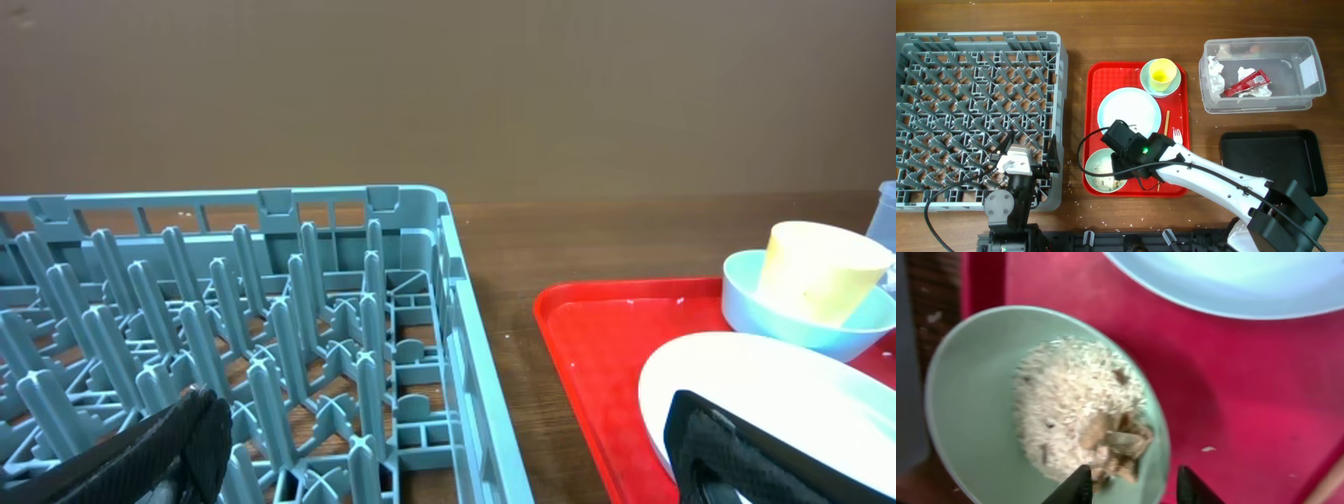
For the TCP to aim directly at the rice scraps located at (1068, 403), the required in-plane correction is 4 cm left and 1 cm up.
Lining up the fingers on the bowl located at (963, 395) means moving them 8 cm left and 2 cm up.
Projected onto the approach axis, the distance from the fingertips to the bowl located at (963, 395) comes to 4 cm.
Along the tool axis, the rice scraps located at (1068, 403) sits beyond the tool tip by 5 cm.
